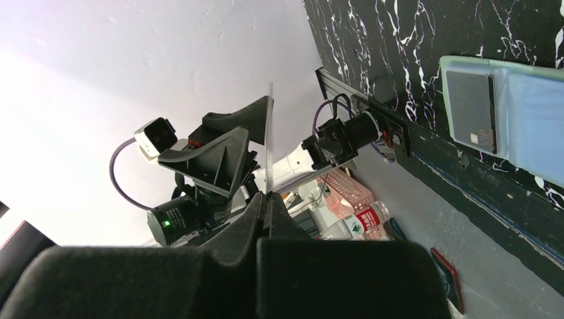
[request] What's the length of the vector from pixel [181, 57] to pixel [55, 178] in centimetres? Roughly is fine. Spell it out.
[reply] Forty-eight centimetres
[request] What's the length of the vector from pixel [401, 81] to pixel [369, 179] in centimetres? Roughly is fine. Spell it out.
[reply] Forty-seven centimetres
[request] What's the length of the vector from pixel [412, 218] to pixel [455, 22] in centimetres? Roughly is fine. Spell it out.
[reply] Forty-eight centimetres
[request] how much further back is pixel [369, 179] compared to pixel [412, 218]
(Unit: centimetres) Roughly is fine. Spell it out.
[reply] Nineteen centimetres
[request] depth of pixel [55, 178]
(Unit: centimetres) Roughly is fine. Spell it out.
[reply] Seventy-seven centimetres
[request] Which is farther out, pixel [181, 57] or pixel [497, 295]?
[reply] Pixel [181, 57]
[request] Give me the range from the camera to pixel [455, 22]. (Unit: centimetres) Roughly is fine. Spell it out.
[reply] Twenty-eight centimetres
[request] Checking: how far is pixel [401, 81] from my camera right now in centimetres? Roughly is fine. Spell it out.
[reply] Forty-two centimetres
